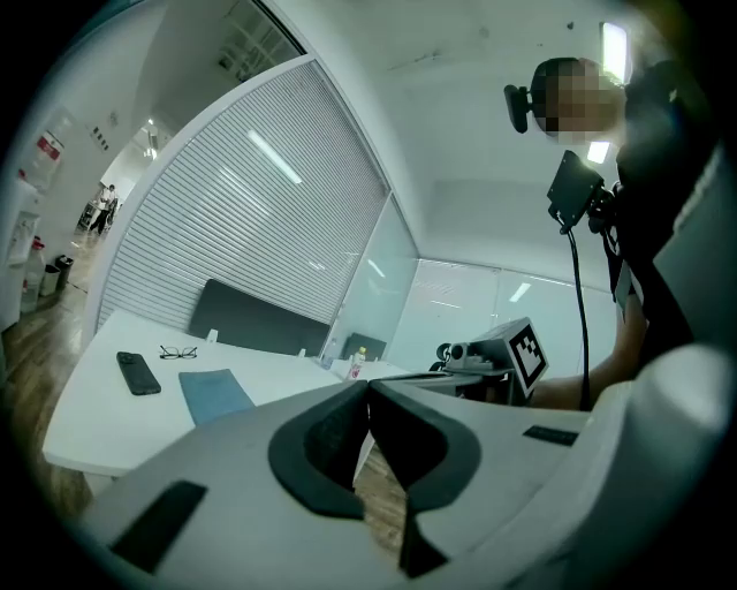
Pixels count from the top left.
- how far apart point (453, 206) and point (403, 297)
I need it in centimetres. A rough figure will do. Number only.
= 166
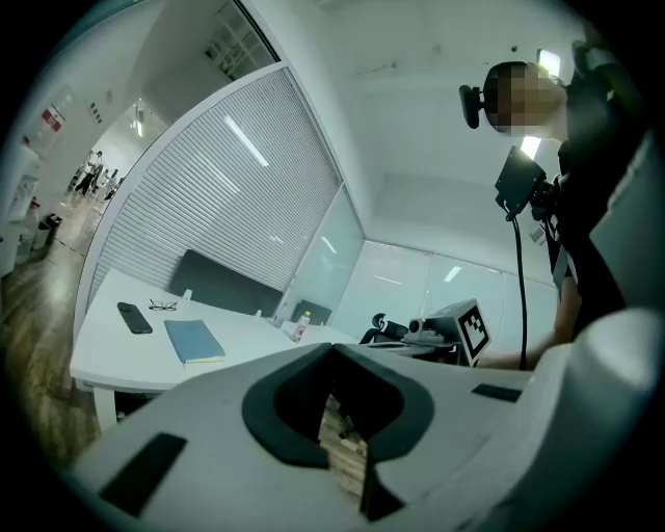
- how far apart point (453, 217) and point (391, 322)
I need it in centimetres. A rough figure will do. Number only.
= 204
